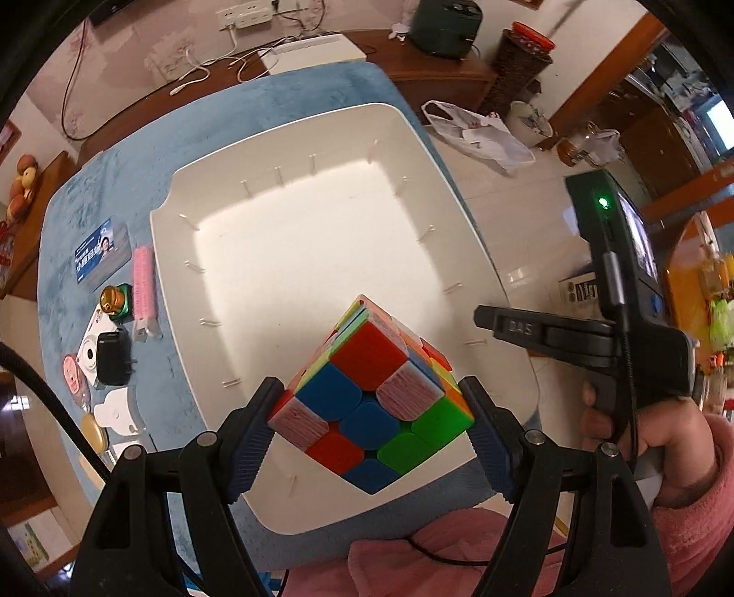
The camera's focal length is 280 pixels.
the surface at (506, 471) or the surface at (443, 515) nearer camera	the surface at (506, 471)
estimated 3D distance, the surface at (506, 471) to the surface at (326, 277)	9 inches
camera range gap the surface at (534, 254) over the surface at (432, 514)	33 inches
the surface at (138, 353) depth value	9 inches
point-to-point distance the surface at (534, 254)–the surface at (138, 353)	52 inches
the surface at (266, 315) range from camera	10 inches
